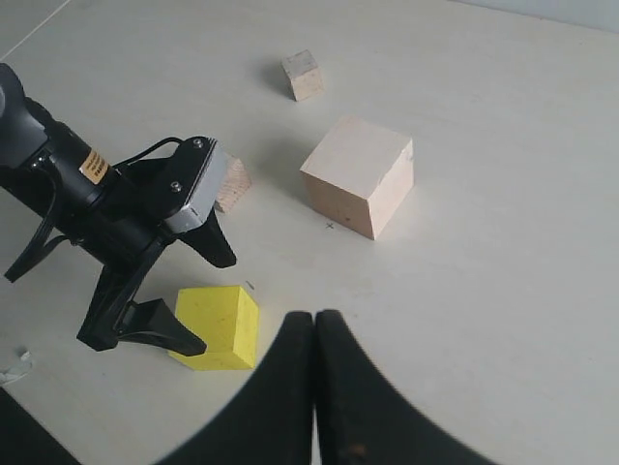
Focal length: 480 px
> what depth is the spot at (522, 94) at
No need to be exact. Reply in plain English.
The distance between the lens and the spot at (522, 94) is 561 millimeters.
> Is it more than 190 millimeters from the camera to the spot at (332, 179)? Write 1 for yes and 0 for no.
1
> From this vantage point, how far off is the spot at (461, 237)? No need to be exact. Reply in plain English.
In this image, the depth of the spot at (461, 237) is roughly 481 millimeters.
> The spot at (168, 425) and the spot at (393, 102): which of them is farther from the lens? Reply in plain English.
Of the two, the spot at (168, 425) and the spot at (393, 102), the farther is the spot at (393, 102).
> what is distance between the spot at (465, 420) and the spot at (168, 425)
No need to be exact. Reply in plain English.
The distance of the spot at (465, 420) from the spot at (168, 425) is about 262 millimeters.
